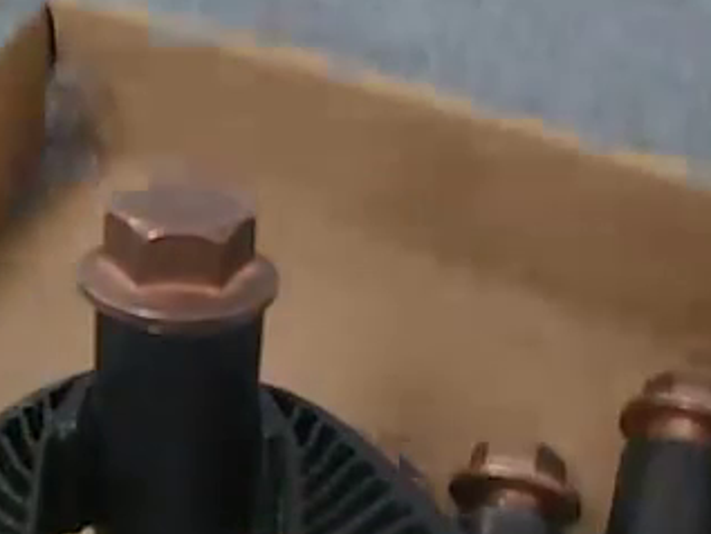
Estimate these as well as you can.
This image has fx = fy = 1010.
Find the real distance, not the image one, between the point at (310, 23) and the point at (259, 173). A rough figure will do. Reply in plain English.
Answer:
Taking depth into account, the point at (310, 23) and the point at (259, 173) are 7 cm apart.
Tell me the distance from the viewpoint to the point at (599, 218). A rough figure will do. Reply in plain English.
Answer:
The estimated depth of the point at (599, 218) from the camera is 19 cm.
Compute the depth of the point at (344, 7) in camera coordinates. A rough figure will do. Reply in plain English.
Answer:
From the viewpoint of this photo, the point at (344, 7) is 27 cm away.
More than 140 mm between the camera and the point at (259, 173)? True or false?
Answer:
True.
